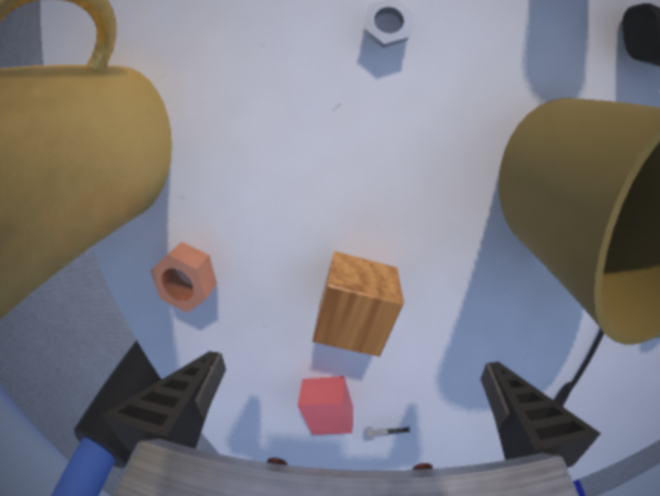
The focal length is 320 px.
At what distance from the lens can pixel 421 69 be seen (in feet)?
0.406

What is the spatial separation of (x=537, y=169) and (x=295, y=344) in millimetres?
164

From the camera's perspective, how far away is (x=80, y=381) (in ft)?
5.149

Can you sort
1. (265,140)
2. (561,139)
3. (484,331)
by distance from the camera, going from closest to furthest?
(561,139) < (265,140) < (484,331)

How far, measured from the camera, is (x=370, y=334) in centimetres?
14.3

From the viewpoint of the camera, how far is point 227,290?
182 mm

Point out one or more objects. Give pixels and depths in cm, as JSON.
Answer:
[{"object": "cube", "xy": [358, 305], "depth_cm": 13.7}, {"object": "mug", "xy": [659, 220], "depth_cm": 10.0}, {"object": "bolt", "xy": [384, 432], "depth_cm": 21.9}, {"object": "nut", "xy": [176, 286], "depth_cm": 17.6}, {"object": "plug", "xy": [650, 47], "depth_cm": 7.7}, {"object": "block", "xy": [326, 405], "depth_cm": 18.4}]

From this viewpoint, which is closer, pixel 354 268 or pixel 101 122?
pixel 101 122

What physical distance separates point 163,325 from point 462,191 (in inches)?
8.10

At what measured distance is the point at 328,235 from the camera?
162mm

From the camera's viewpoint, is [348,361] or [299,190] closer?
[299,190]

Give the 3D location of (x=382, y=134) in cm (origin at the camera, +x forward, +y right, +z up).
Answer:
(13.8, 2.3, 5.1)

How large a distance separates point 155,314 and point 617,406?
1.443ft

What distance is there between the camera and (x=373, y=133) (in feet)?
0.454

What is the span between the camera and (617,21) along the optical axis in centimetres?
9.1

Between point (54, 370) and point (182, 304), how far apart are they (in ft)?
8.208

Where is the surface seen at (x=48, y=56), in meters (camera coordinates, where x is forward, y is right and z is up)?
(0.126, -0.185, 0.122)

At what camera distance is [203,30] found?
123mm
